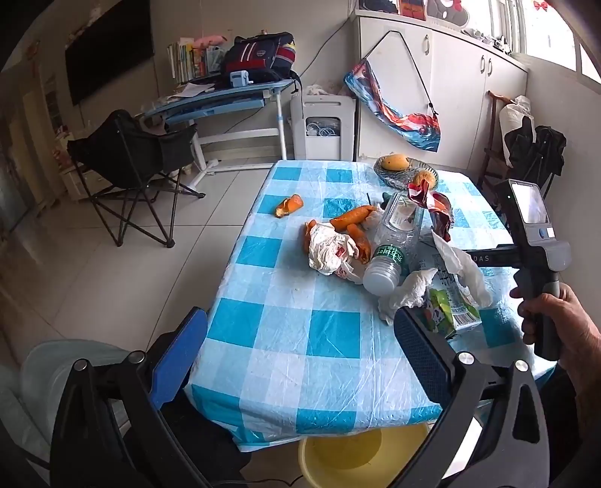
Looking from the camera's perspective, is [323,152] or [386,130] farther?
[323,152]

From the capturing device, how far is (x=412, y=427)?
0.527 feet

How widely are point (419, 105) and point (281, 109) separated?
80.4 centimetres

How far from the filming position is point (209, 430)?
0.711 feet

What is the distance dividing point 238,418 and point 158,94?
1.965m

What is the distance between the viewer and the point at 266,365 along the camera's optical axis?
0.687 ft

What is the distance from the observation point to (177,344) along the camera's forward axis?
0.251ft

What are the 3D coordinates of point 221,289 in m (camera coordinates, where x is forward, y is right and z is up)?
(0.281, -0.098, -0.058)

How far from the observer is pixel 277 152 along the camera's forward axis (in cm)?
151.0

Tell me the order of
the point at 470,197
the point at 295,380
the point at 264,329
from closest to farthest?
the point at 295,380, the point at 264,329, the point at 470,197

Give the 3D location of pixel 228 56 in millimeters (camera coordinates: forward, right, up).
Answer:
(812, -340, 914)

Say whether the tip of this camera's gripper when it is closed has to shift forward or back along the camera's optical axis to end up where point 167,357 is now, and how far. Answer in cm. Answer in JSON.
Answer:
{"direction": "back", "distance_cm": 6.3}

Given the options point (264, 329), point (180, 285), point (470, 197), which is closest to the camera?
point (264, 329)

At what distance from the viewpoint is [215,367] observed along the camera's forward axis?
20.6cm

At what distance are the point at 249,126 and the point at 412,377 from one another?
1586 mm

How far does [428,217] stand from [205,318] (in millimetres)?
339

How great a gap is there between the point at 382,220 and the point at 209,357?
265 millimetres

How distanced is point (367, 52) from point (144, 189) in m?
1.249

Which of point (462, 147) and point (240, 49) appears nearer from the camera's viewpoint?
point (240, 49)

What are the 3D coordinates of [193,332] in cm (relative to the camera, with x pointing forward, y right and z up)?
(9.4, -4.9, -4.1)

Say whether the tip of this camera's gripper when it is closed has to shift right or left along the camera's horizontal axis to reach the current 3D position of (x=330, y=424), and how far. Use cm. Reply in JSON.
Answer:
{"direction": "right", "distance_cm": 3.0}

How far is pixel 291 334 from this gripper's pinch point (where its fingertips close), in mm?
122

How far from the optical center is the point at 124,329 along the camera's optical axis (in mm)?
678

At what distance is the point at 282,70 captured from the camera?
2.810 ft

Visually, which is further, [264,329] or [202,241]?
[202,241]

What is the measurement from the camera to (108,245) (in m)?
1.035

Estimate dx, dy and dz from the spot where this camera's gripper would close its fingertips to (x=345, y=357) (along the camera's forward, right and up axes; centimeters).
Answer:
(8.1, 4.7, -8.1)
